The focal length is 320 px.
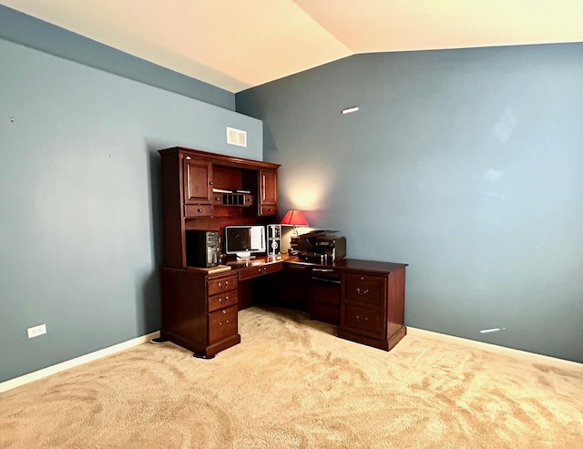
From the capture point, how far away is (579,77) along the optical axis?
2.59 meters

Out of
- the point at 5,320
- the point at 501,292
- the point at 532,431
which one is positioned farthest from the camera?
the point at 501,292

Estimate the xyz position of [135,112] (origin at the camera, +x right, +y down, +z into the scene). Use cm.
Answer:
(-160, -114, 324)

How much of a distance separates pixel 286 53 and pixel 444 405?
3.73 meters

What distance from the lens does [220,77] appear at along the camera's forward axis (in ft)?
14.1

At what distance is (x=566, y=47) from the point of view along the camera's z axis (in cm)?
262

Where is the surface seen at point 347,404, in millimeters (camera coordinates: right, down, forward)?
(398, 1280, 2250)

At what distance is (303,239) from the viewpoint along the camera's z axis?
3.96m

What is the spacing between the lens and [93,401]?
2.32 meters

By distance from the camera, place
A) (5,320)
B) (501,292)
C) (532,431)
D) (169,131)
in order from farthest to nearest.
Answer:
(169,131) > (501,292) > (5,320) > (532,431)

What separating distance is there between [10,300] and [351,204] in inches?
132

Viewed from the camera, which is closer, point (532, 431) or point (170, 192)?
point (532, 431)

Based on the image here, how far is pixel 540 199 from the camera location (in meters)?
2.78

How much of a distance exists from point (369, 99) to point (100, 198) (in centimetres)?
305

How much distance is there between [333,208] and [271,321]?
1.62m

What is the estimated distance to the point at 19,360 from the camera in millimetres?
2551

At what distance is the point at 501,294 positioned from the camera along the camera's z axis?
9.82 ft

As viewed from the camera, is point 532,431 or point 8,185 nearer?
point 532,431

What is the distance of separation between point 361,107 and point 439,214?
5.07 ft

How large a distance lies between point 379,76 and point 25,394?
441cm

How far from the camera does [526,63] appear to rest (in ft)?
9.15

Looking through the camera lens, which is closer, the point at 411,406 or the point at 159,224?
the point at 411,406

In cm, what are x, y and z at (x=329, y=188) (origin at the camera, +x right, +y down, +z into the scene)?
(48, -47, 405)
